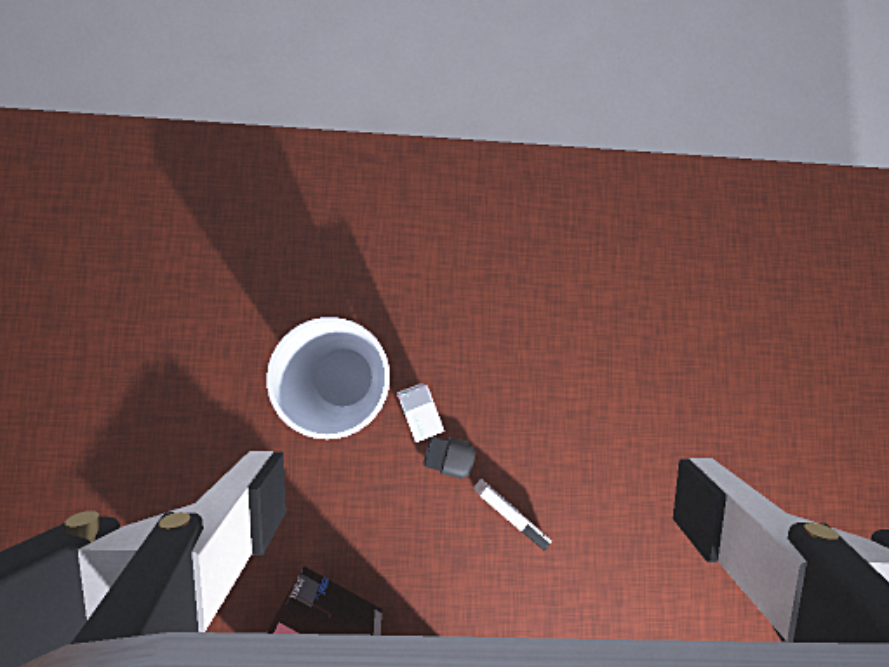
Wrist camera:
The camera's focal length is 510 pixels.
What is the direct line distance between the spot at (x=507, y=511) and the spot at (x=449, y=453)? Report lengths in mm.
59
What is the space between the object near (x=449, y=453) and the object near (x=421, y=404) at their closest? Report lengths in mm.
9
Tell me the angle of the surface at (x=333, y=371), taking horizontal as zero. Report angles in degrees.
0
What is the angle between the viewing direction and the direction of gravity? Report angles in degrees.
8
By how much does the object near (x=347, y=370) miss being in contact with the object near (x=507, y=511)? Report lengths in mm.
106
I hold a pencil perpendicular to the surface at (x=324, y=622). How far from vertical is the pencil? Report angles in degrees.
90
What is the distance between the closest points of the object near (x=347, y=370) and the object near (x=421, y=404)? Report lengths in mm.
10
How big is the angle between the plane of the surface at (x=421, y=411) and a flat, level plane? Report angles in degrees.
0
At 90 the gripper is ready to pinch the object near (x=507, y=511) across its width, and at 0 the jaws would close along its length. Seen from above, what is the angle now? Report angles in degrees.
40
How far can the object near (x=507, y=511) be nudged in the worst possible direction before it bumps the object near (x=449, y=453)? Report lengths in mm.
11
